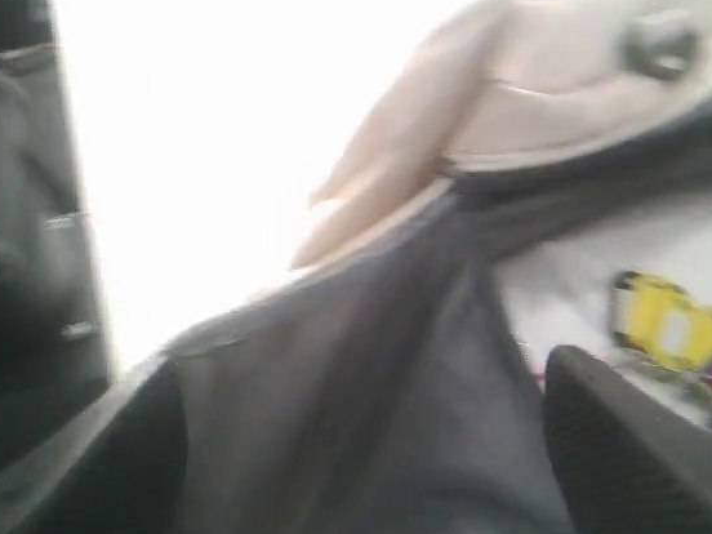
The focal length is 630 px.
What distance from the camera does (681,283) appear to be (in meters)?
0.372

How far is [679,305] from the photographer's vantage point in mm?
360

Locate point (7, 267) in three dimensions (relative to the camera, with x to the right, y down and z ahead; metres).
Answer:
(-0.190, 0.000, 0.348)

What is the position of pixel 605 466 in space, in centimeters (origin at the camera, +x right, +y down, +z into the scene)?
(3.7, 2.9, 9.7)

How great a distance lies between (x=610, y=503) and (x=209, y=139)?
37.8 cm

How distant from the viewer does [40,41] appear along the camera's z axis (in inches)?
18.90

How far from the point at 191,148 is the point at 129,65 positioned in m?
0.088

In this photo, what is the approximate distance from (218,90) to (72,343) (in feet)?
0.641

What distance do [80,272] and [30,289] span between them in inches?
1.47

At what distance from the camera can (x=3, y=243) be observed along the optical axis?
1.137 feet

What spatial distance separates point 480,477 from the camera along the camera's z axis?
30.8cm

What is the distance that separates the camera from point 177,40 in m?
0.463

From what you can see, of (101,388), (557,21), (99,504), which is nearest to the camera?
(99,504)

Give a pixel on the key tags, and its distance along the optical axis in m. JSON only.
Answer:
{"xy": [670, 317], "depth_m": 0.356}

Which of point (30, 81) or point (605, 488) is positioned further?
point (30, 81)

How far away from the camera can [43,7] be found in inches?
19.46

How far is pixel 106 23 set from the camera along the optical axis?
465 mm

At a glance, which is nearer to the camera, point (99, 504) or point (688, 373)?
point (99, 504)
